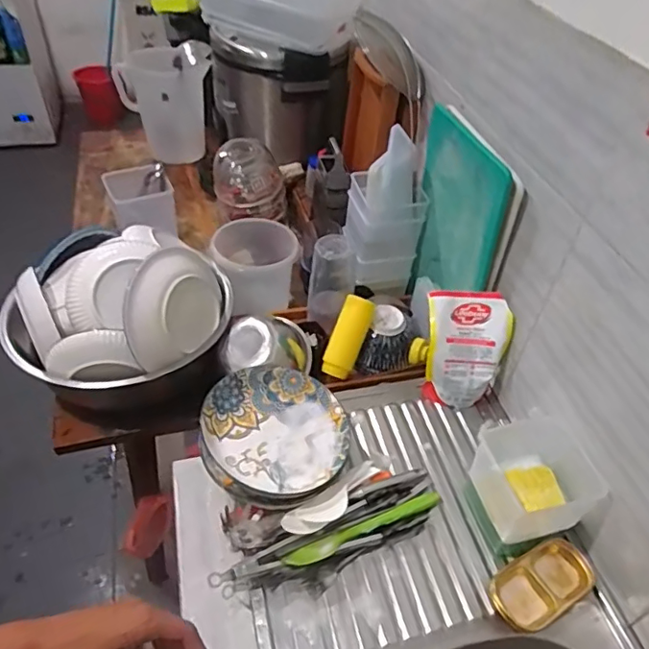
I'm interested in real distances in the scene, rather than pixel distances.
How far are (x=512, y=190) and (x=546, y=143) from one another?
0.260ft

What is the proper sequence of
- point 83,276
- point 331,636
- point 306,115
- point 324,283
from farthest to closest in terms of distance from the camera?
point 306,115 > point 324,283 > point 83,276 > point 331,636

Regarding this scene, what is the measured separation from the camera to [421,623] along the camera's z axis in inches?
28.40

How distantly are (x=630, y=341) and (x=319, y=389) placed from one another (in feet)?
1.511

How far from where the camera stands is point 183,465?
0.859 metres

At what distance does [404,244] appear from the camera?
1114 mm

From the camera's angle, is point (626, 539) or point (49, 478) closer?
point (626, 539)

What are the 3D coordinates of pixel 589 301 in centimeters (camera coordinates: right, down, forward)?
(37.1, -3.1, 74.6)

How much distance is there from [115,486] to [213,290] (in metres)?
0.974

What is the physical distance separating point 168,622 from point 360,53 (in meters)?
1.107

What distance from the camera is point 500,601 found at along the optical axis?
2.370 ft

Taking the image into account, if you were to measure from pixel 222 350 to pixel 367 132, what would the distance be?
716 mm

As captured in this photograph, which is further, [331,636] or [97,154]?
[97,154]

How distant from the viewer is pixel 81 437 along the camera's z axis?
95.2 centimetres

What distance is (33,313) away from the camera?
903 mm

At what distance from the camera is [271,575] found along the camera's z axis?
74.5cm

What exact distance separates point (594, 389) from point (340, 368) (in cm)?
44.5

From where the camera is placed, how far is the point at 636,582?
72.3 cm

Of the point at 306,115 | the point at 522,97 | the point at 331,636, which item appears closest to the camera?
the point at 331,636

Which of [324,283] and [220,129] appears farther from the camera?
[220,129]

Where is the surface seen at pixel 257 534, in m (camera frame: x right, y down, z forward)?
(-0.094, 0.297, 0.771)

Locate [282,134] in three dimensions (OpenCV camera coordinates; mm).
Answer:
(-116, -534, 1555)

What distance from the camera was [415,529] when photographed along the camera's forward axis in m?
0.809
